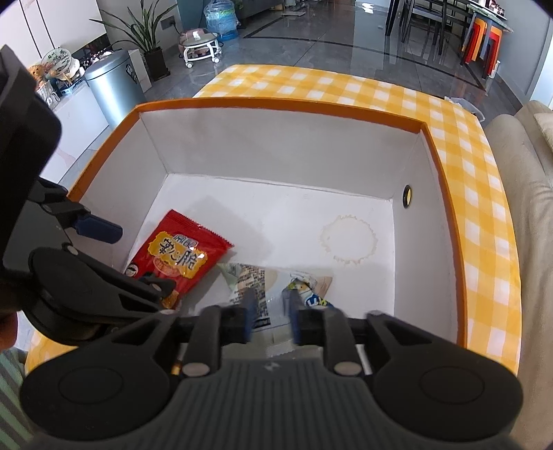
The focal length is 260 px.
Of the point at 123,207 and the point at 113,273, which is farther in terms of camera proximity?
the point at 123,207

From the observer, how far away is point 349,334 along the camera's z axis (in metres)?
0.072

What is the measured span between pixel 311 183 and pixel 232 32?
221.9cm

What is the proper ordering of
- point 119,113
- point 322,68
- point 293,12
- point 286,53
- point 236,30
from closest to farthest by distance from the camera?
1. point 119,113
2. point 322,68
3. point 286,53
4. point 236,30
5. point 293,12

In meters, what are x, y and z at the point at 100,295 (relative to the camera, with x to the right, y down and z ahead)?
(-0.077, 0.028, 0.095)

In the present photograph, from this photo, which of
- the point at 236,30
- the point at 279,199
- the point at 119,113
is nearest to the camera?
the point at 279,199

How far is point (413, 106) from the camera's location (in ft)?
1.268

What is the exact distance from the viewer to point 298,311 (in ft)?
0.317

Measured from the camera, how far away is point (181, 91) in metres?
1.271

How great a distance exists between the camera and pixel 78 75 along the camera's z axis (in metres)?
0.920

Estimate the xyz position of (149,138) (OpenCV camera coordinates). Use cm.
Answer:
(-14.4, -11.1, 26.5)

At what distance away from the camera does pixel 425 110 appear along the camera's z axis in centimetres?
38.0

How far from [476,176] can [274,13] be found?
131.33 inches

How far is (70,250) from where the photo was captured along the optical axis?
10.4 centimetres

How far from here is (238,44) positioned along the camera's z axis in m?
1.682

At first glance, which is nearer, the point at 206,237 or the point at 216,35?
the point at 206,237

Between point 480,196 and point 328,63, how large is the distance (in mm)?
1524

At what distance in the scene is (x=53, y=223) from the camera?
0.106 m

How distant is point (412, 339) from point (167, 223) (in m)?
0.250

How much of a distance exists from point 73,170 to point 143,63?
0.845 metres

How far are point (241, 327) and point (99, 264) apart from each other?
8.8 cm

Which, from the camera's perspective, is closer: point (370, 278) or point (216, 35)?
point (370, 278)

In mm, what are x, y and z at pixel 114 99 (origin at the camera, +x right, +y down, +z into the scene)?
(-764, -643, 955)
